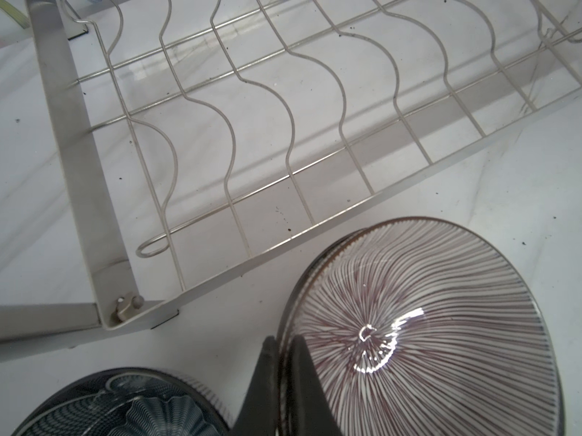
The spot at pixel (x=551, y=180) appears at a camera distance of 0.19 metres.
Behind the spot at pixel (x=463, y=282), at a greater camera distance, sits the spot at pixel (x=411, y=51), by 0.08 metres.
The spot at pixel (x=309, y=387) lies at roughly 0.07 metres from the camera.
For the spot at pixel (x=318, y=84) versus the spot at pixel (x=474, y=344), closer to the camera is the spot at pixel (x=474, y=344).
